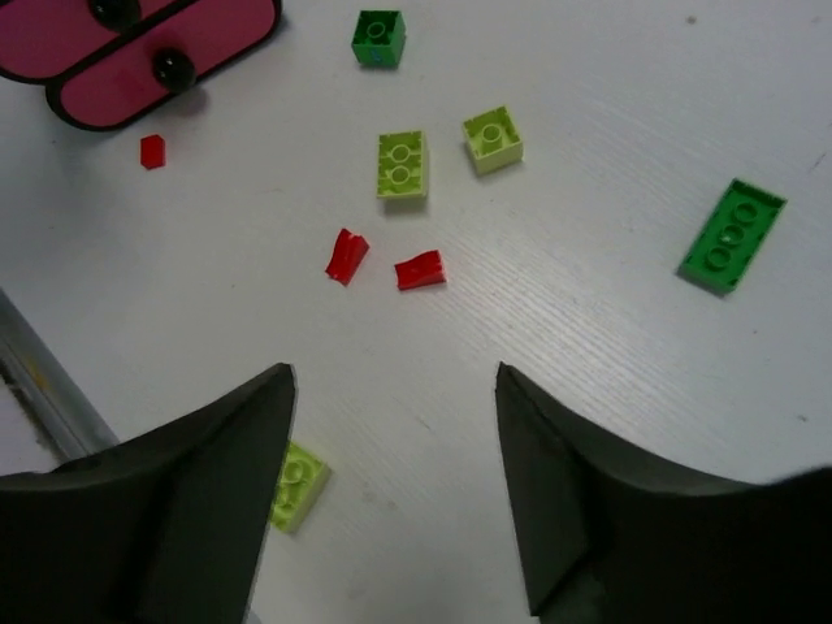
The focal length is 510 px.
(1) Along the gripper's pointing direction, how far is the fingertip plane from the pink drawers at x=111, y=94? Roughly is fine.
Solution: ~30cm
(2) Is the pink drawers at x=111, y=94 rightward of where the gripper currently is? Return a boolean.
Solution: false
